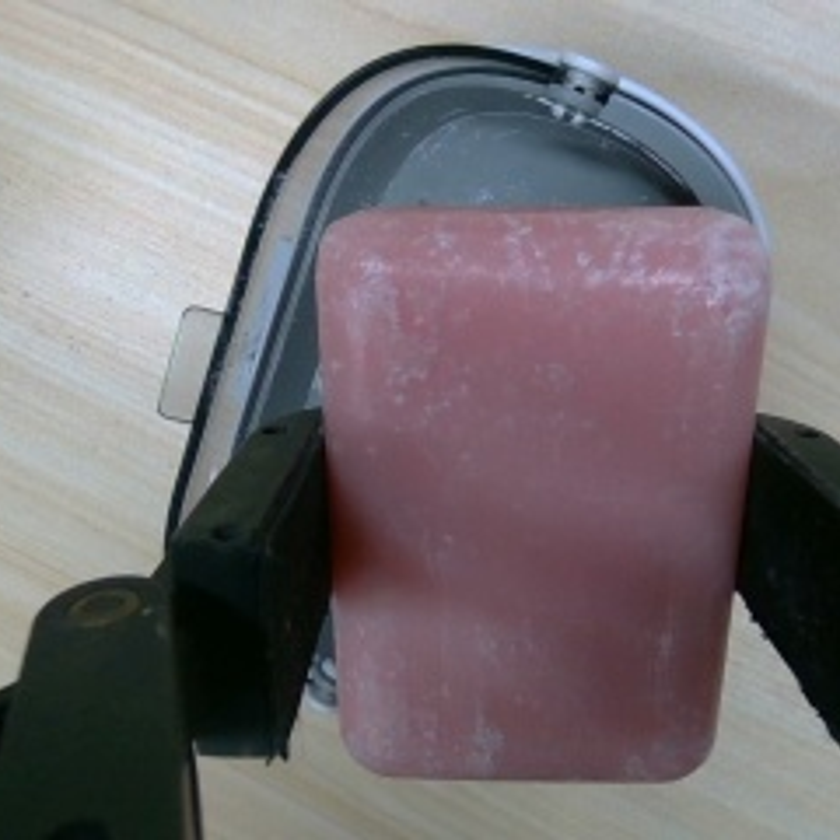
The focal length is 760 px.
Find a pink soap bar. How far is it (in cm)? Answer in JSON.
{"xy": [544, 334], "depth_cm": 7.8}
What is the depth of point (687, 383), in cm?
7.8
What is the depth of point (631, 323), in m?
0.077
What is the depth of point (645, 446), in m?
0.081
